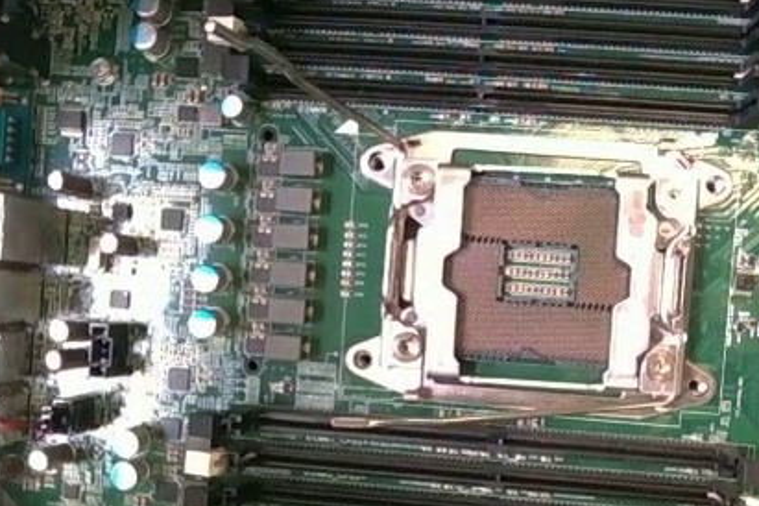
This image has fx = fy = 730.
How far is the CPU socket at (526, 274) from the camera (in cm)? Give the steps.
Real size ~ 8.3 cm
Edges: (384, 264), (688, 287)
Size in pixels = sqrt((688 - 384)**2 + (287 - 264)**2) = 305 px
Depth = focal length * real size / size in pixels = 730 * 8.3 / 305 = 19.9 cm
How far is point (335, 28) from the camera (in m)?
0.205
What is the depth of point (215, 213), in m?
0.211
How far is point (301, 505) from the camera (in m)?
0.209
